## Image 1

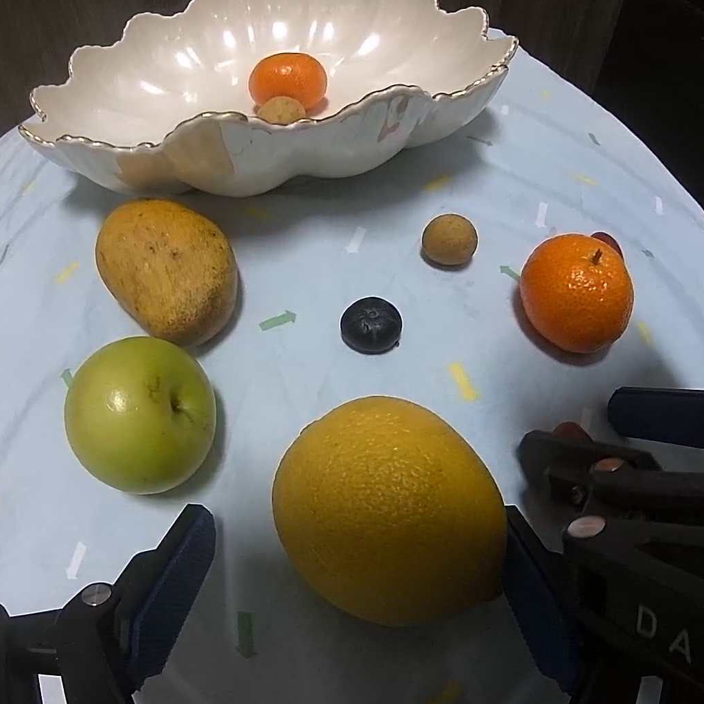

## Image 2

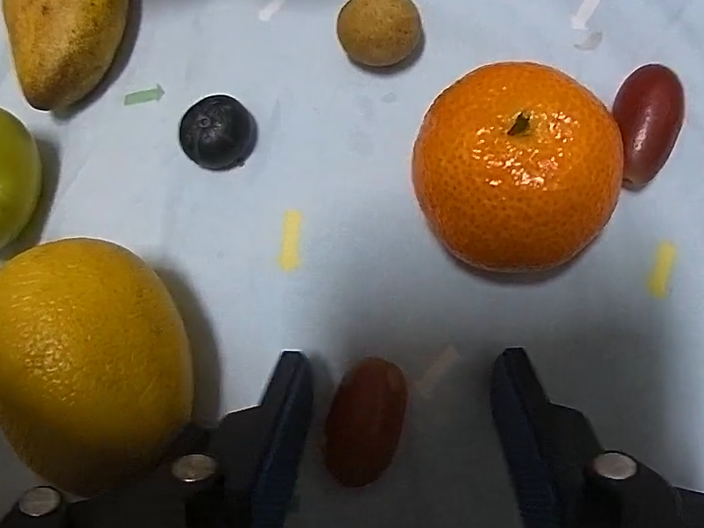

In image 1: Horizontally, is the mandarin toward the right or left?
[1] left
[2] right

2

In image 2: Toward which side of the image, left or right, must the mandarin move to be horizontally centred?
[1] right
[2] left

2

